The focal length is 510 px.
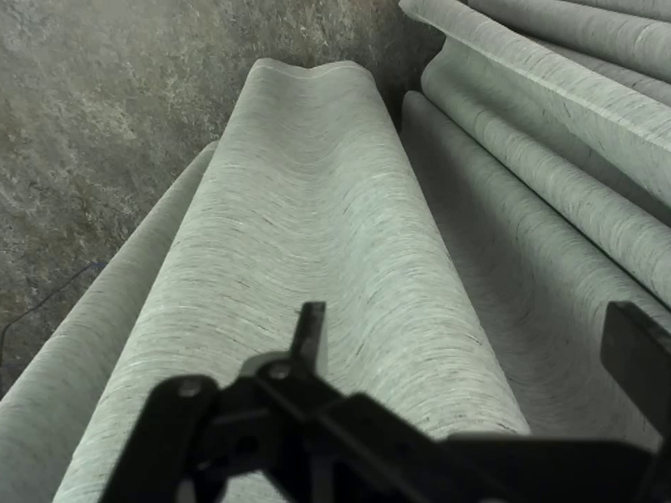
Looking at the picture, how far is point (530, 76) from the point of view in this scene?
22.89 inches

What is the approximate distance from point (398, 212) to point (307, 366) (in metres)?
0.387

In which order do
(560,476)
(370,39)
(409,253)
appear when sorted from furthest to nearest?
1. (370,39)
2. (409,253)
3. (560,476)

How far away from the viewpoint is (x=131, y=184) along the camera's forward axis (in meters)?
1.557

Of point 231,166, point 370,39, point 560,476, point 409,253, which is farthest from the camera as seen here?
point 370,39

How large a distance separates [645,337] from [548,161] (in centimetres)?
48.5

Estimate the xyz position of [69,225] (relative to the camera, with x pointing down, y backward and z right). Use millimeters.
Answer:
(-80, -1619, -812)

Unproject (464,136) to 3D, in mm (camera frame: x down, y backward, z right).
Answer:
(-198, -872, 222)

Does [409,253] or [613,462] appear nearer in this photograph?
[613,462]

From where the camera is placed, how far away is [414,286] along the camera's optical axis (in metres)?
0.389

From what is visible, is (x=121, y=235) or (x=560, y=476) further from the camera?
(x=121, y=235)

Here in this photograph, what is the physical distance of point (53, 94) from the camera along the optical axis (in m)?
1.433

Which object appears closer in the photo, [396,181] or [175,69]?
[396,181]

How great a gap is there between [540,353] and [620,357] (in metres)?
0.396

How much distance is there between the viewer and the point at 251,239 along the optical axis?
0.547 m

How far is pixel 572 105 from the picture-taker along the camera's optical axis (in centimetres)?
49.6

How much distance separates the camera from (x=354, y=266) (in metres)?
0.494

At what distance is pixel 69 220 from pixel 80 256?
12.5 cm

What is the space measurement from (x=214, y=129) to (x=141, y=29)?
0.301 meters

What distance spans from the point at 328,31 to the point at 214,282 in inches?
42.35

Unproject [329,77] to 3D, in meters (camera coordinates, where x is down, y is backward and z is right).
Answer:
(-0.365, -1.076, -0.012)

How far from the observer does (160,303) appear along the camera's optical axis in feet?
1.407

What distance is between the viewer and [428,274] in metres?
0.403
